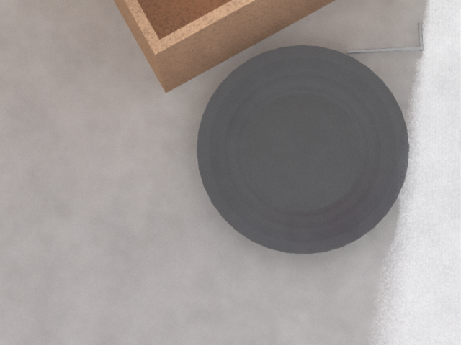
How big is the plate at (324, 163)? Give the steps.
Real size ≈ 19.9 cm
Edge pixels: (215, 91), (390, 207)
Apparent size = sqrt((390 - 215)^2 + (207 - 91)^2) = 210 px
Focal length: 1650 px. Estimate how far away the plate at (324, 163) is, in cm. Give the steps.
Depth = focal length * real size / apparent size = 1650 * 19.9 / 210 = 156.4 cm
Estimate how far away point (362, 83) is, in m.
1.568
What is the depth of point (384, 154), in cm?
156.1
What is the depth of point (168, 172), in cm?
157.5
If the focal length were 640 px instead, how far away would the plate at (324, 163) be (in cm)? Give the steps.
Depth = focal length * real size / apparent size = 640 * 19.9 / 210 = 60.6 cm
